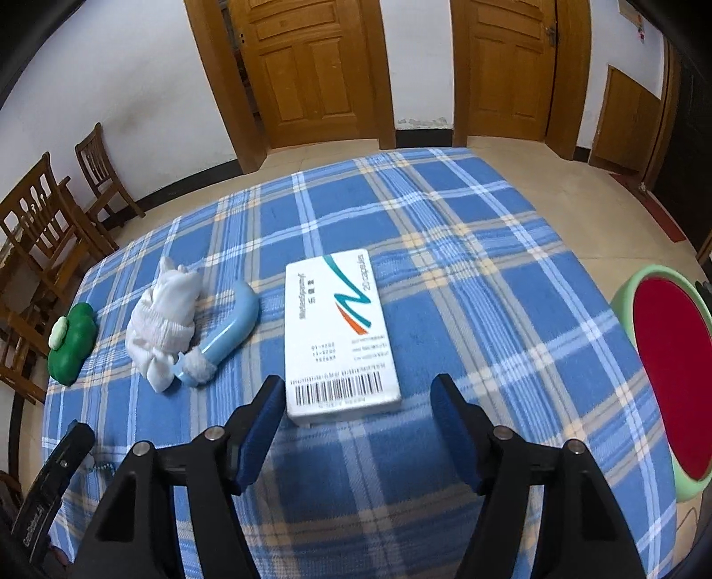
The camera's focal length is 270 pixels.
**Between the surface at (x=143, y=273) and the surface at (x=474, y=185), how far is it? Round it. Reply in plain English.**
Roughly 33 cm.

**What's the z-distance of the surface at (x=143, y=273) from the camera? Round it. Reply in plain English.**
The camera is 22 cm from the surface at (x=143, y=273).

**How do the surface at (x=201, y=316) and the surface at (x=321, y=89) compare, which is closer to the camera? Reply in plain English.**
Going with the surface at (x=201, y=316).

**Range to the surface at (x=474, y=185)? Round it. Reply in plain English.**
21 cm.

